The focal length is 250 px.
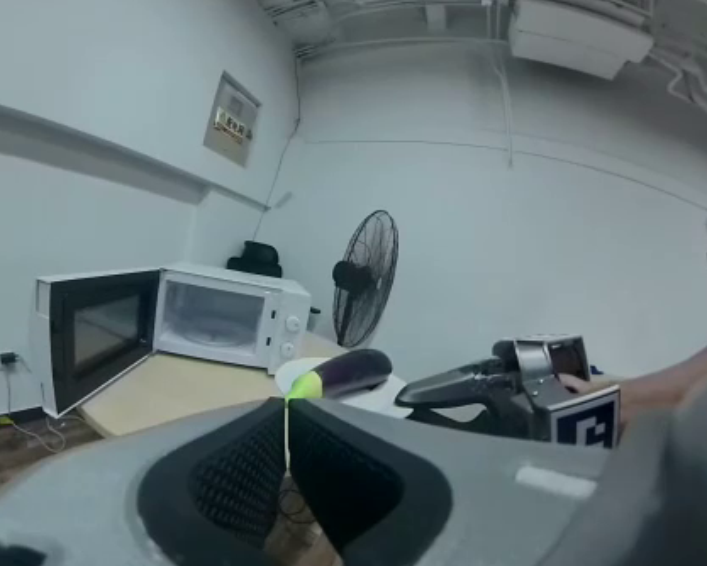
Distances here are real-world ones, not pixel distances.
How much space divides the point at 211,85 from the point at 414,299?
76.60 inches

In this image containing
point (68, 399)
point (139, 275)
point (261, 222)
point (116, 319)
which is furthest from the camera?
point (261, 222)

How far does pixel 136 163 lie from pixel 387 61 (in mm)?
2153

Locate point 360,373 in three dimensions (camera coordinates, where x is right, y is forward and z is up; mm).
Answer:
(9, 268, -95)

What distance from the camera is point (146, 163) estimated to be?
1016mm

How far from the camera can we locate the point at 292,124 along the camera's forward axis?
207.0 centimetres

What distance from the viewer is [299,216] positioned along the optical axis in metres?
2.073

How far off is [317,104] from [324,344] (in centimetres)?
209.7

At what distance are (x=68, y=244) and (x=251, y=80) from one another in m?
1.630

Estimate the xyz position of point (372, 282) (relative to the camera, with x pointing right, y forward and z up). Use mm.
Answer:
(107, 1484, 5)

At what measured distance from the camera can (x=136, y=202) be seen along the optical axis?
1.020m

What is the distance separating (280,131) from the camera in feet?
6.340

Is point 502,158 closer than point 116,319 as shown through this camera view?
No

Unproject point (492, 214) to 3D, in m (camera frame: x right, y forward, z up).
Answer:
(0.986, 1.754, 0.464)

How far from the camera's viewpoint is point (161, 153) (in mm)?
979

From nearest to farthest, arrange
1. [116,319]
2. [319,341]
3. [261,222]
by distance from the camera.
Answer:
[116,319], [319,341], [261,222]

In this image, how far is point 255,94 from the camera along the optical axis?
1.531 m

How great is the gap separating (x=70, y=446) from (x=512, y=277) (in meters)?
2.756

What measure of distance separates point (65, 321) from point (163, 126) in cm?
123.1

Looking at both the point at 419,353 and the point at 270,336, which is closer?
the point at 270,336

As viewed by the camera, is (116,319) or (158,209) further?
(158,209)

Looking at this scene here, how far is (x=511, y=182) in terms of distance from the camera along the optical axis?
1.718 metres

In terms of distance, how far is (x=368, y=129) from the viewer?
1.940 metres
